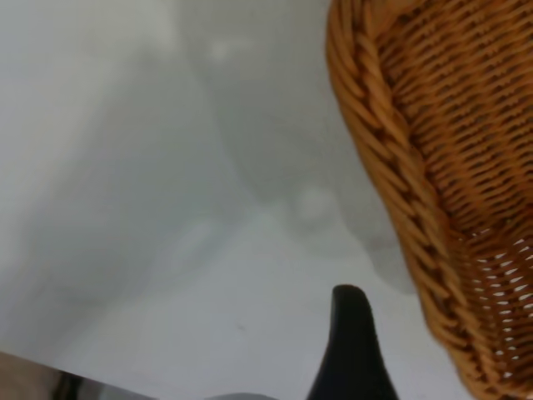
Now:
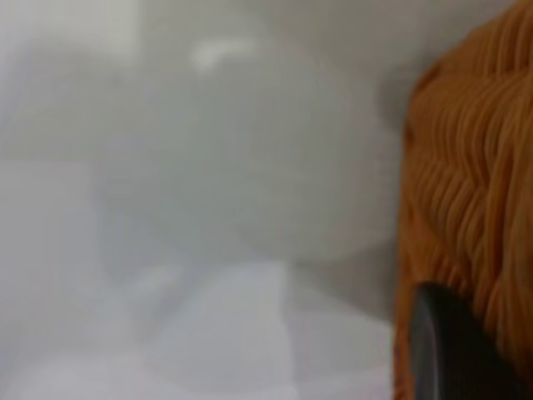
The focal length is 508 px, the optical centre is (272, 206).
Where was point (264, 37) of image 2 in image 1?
out of view
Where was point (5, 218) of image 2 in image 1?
[172, 120]
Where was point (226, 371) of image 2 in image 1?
[312, 251]
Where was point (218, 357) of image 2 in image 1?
[307, 240]
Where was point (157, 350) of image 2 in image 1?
[264, 229]
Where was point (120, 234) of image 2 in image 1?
[245, 137]
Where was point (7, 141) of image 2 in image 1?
[179, 64]
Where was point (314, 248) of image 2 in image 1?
hidden
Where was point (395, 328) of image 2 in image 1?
on the gripper
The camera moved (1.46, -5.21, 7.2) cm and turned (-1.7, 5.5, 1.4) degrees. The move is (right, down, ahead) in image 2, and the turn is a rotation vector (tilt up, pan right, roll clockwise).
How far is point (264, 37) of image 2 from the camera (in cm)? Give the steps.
Same point in image 1: out of view, so can't triangulate
Depth ≈ 16.7 cm
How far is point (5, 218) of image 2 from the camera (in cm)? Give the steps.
Same point in image 1: (172, 120)
Lens distortion: small
Without the rotation = (172, 120) rotated by (1.7, -5.5, -1.4) degrees = (117, 105)
Parallax in y = 105 - 218 = -113 px
Pixels from centre = 105 - 206 = -101 px
Depth = (focal length * move down - pixels from centre * move ahead) / parallax = (508 * (-5.21) - (-101) * 7.2) / (-113) = (-2646.68 - (-727.2)) / (-113) = -1919.48 / (-113) = 17.0 cm
